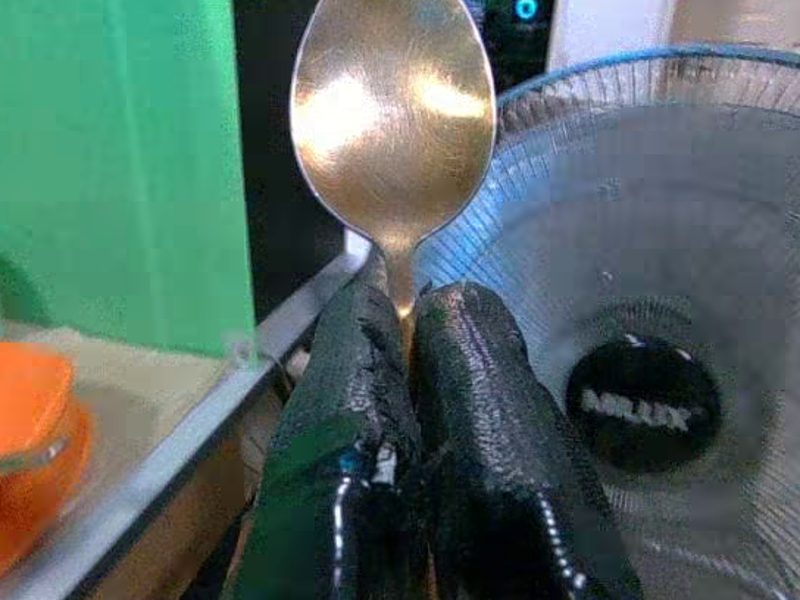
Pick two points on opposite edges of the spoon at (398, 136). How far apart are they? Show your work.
Real span: about 4.2 cm
Opposite edges: (292, 88), (483, 176)
Apparent span = sqrt((483 - 292)^2 + (176 - 88)^2) = 210 px
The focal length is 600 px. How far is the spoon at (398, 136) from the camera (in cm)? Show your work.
Distance from the camera = focal length * real span / apparent span = 600 * 4.2 / 210 = 12.0 cm
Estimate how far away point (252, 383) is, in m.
0.426
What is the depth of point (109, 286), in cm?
43.4
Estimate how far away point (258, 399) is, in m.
0.430
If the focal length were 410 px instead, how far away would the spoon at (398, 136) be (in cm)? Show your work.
Distance from the camera = focal length * real span / apparent span = 410 * 4.2 / 210 = 8.2 cm
